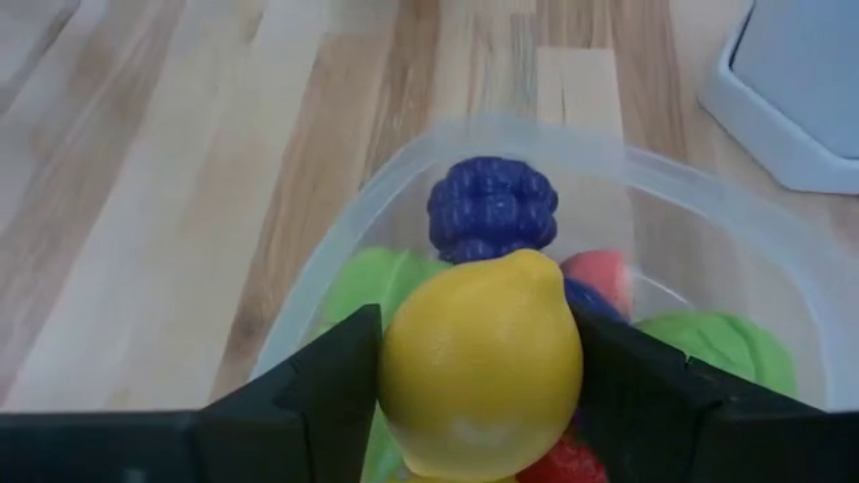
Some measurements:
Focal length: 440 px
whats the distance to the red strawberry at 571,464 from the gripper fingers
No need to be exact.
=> 0.06 meters
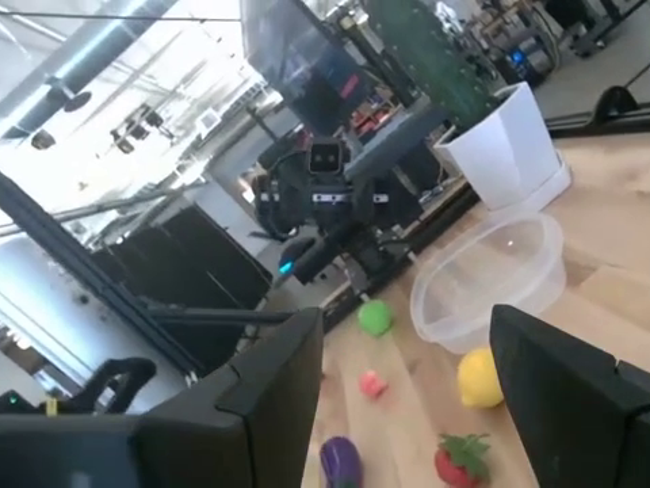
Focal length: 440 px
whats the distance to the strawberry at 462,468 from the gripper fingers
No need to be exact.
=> 0.24 meters
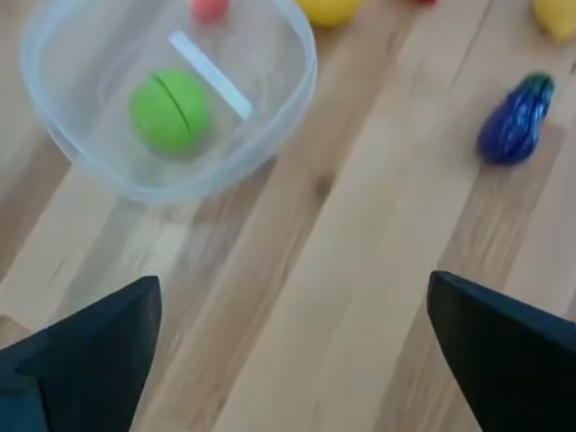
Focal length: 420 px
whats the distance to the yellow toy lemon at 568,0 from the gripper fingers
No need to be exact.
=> 0.33 meters
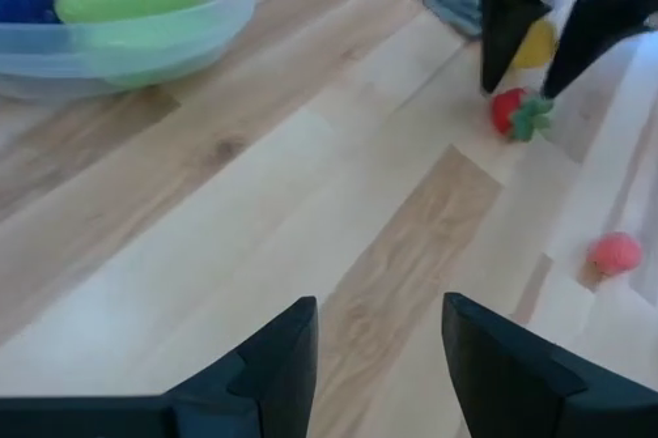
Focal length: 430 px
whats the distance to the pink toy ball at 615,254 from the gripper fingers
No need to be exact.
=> 0.24 meters
